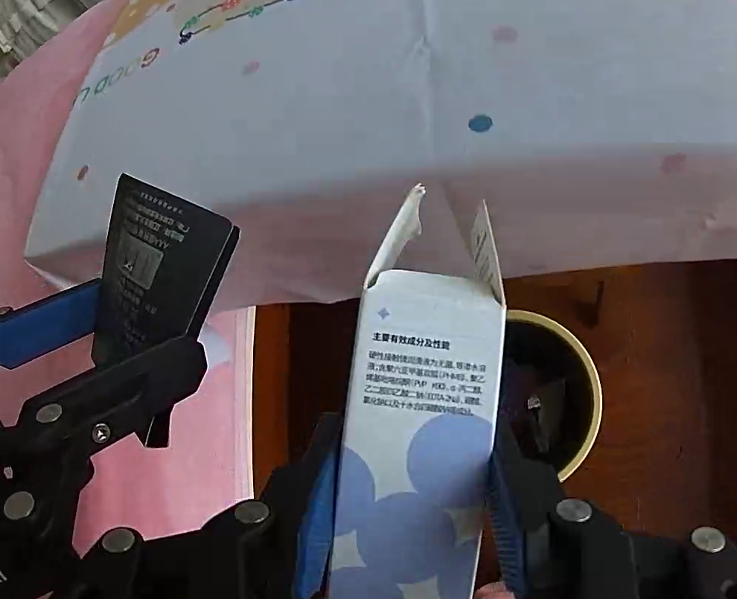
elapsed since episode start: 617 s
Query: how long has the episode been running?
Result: 617 s
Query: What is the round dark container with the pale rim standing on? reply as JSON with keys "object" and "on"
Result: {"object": "round dark container", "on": "reddish-brown wooden floor"}
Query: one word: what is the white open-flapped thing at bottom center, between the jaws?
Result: Box
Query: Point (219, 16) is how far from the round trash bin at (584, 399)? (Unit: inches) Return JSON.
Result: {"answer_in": 23.7}
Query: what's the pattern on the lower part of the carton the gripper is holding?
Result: It has overlapping blue-purple circles on a white background.
